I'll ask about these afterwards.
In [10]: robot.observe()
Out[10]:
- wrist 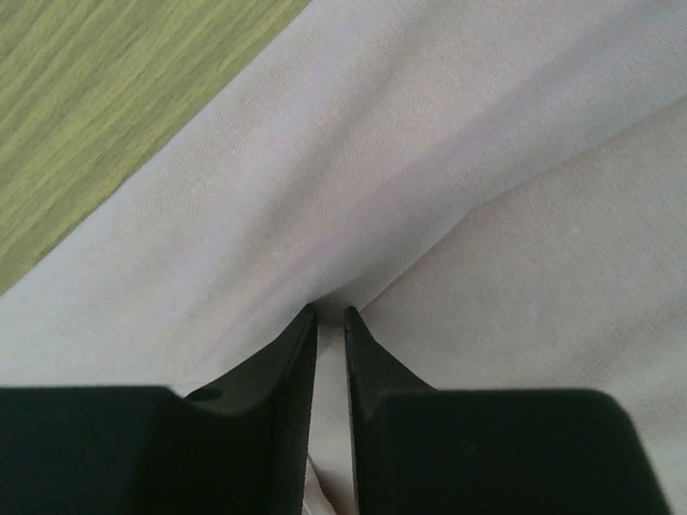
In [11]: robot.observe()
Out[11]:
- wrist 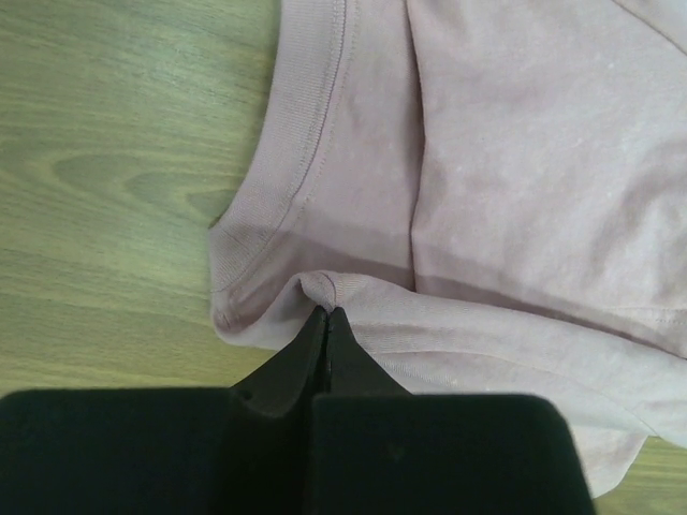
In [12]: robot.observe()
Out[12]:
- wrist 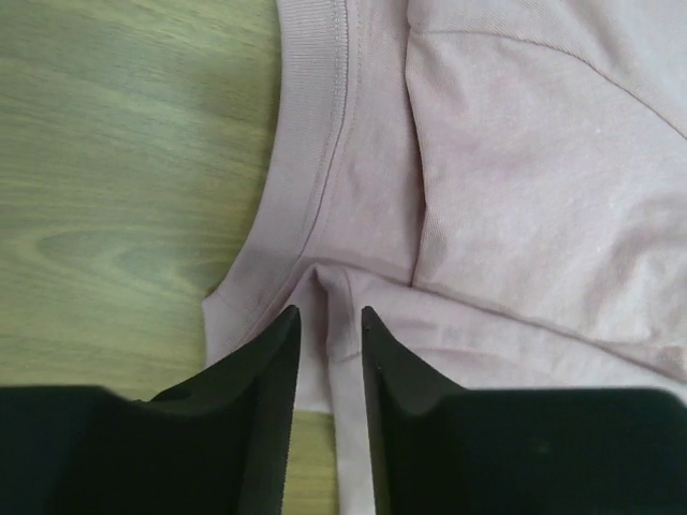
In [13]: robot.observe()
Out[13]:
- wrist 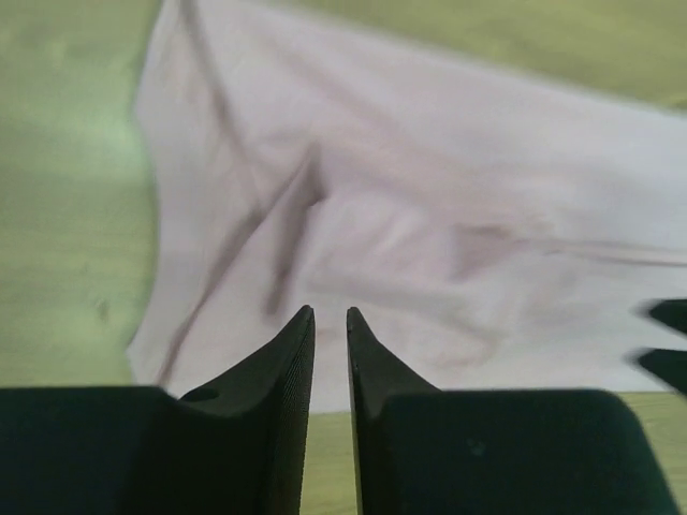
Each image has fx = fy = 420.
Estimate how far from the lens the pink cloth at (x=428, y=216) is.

28.2 centimetres

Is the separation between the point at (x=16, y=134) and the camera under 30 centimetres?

yes

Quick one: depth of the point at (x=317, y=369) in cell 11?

9.2 centimetres

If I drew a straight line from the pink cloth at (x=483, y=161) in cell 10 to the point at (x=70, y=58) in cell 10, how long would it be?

15.9 centimetres

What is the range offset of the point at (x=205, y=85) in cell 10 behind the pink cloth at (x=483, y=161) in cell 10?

2.1 centimetres

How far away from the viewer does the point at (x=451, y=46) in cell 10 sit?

12.2 centimetres

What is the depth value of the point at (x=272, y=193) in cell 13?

24.6 centimetres

